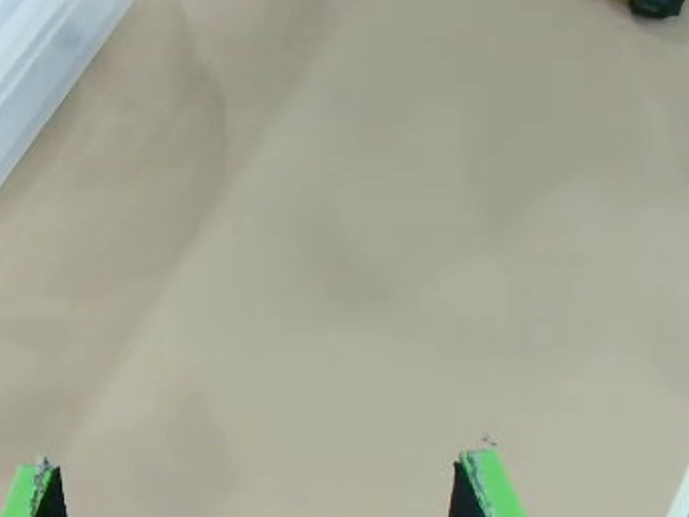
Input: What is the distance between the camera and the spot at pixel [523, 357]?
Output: Maybe 360 mm.
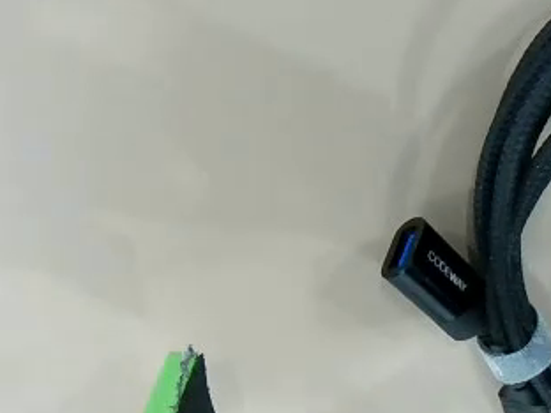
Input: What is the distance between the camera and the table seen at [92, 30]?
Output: Maybe 151 mm.
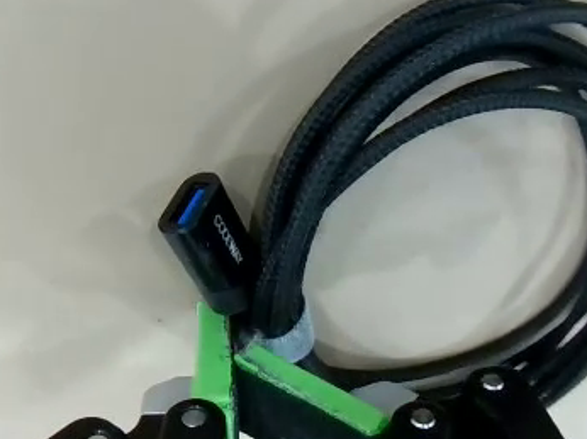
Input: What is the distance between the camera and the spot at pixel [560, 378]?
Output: Maybe 187 mm.
